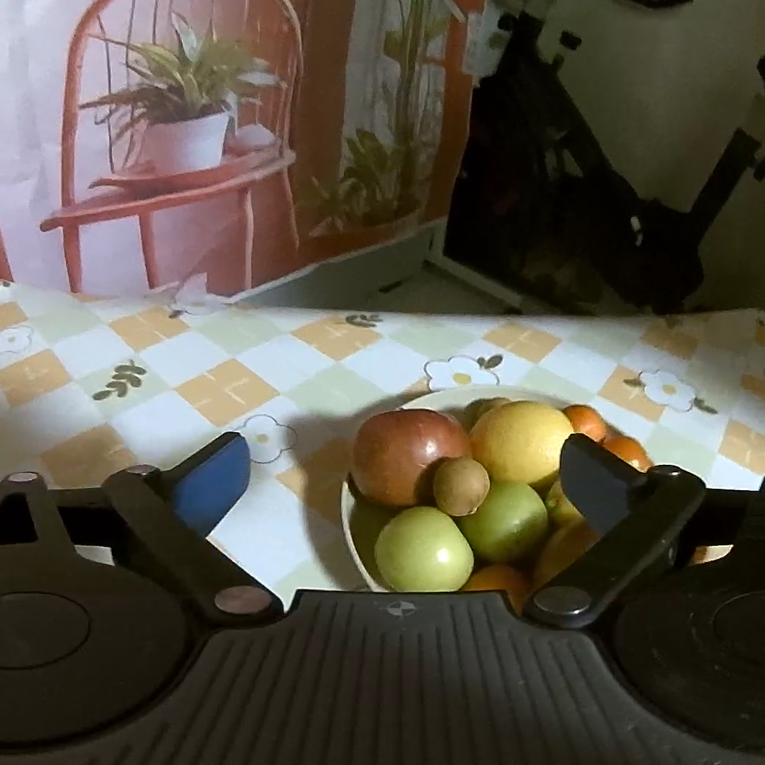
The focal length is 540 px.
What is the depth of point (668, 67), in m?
1.202
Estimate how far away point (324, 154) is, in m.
0.994
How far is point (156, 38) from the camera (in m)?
0.635
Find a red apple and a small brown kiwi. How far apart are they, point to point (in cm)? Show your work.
Red apple: pixel (409, 455), depth ≈ 26.4 cm
Small brown kiwi: pixel (462, 485), depth ≈ 24.8 cm
Gap in the image plane ≈ 2.7 cm
Depth gap = 26.4 - 24.8 = 1.6 cm
Total distance = sqrt(gap in the image plane^2 + depth gap^2) = sqrt(2.7^2 + 1.6^2) = 3.1 cm
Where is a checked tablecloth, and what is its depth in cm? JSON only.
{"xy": [138, 381], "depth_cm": 36.4}
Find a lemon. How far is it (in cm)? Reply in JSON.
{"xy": [520, 439], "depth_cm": 28.8}
